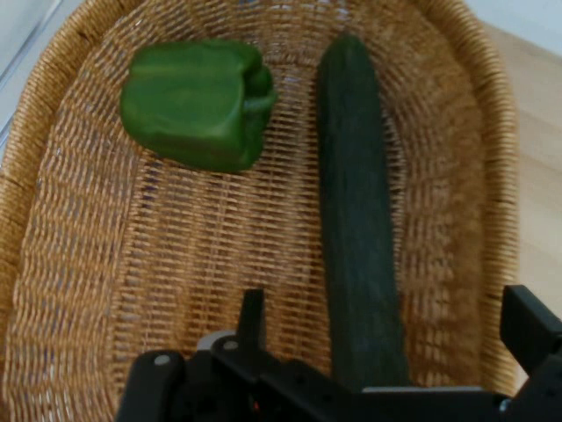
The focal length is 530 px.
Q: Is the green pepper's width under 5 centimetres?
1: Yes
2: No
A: 2
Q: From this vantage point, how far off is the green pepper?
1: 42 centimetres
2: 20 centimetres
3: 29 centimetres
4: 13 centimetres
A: 3
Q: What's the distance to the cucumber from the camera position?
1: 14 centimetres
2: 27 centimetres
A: 2
